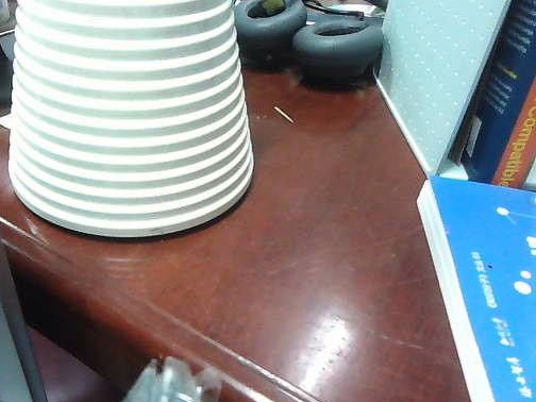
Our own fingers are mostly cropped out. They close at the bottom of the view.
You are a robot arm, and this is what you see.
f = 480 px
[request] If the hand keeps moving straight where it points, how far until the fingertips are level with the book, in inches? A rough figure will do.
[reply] Looks like 5 in.
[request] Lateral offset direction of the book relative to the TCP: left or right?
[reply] Right.
